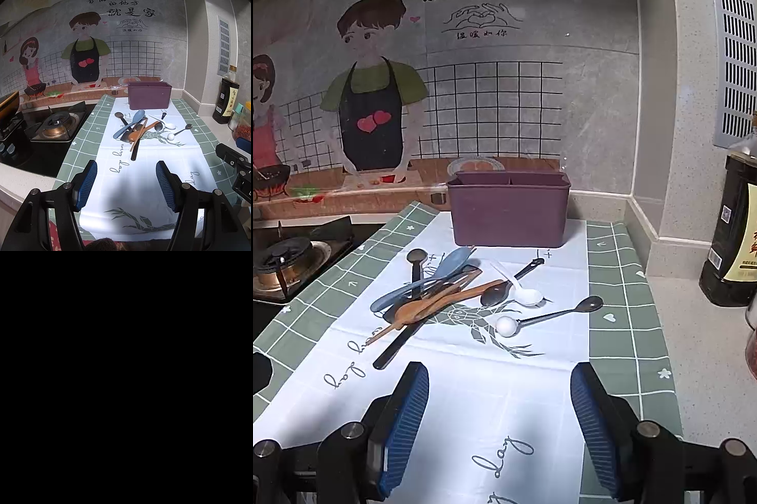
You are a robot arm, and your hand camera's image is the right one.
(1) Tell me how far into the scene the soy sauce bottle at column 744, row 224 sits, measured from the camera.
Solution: Around 0.311 m.
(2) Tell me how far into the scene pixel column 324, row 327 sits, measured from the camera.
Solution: Around 0.333 m.
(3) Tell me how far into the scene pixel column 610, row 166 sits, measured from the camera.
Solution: Around 0.579 m.
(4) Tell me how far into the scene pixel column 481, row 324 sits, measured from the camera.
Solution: Around 0.350 m.
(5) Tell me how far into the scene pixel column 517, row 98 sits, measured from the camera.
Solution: Around 0.548 m.
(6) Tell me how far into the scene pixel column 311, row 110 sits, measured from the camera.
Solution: Around 0.599 m.
